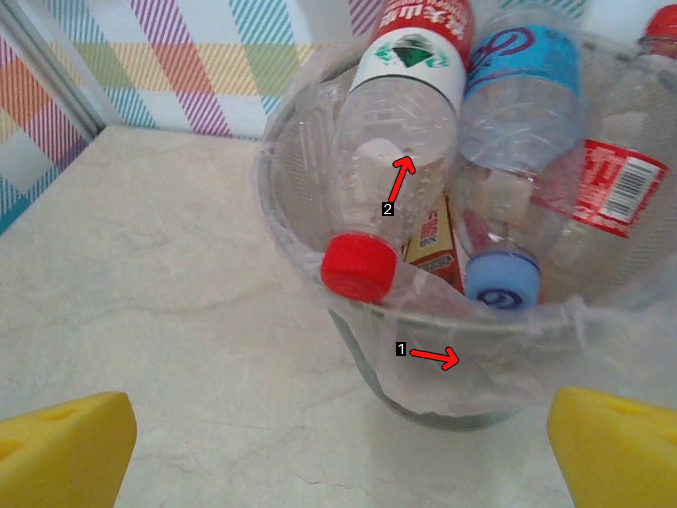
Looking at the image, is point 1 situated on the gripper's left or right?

The lateral correction needed for point 1 is to the right.

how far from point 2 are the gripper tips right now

Right now, point 2 is 131 mm from the gripper tips.

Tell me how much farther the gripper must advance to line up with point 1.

The fingertips would draw level with point 1 after a forward move of 74 mm.

